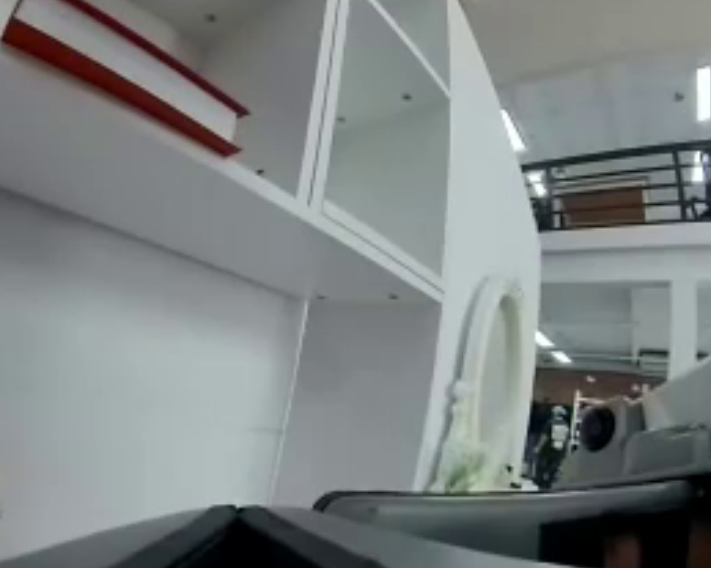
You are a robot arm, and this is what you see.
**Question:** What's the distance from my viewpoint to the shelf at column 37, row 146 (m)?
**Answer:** 0.241 meters.

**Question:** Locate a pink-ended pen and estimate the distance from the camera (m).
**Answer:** Pink-ended pen not visible.

